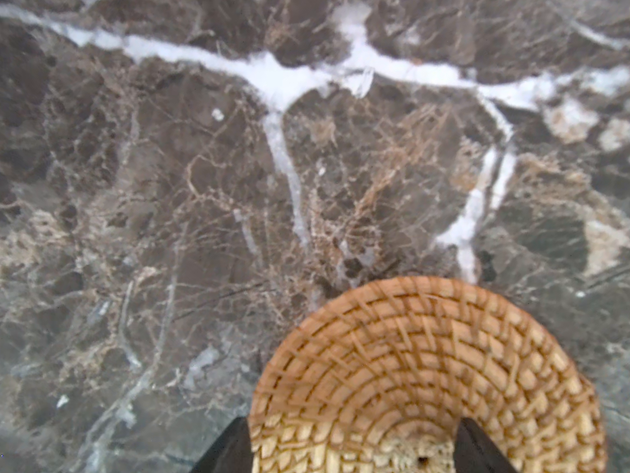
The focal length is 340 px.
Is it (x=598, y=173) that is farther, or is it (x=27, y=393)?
(x=27, y=393)

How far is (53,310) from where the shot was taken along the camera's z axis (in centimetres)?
12.0

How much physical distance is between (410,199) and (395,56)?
38mm

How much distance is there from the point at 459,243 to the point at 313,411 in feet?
0.209

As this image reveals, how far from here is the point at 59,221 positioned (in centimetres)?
11.7

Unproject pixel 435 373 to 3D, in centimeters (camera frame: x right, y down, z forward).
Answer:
(3.5, 3.7, 9.4)

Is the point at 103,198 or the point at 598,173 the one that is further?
the point at 103,198

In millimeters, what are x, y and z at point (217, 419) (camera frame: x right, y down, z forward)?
(-31, 56, 112)

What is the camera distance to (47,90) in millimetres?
115

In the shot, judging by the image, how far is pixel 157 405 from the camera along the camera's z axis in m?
0.116

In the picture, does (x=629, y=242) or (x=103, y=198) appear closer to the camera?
(x=629, y=242)

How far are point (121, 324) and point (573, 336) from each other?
140 millimetres

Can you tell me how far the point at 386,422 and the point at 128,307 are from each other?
0.088 metres

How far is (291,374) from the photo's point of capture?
3.99 inches

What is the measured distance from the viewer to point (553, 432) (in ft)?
0.291

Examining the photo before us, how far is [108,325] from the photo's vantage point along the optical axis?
0.383ft

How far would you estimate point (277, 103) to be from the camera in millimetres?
102

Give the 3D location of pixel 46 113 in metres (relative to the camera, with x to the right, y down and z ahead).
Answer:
(-0.082, -0.036, 0.115)

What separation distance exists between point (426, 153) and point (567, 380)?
0.236ft

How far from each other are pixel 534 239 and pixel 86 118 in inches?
5.48

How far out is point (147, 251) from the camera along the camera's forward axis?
0.113 metres
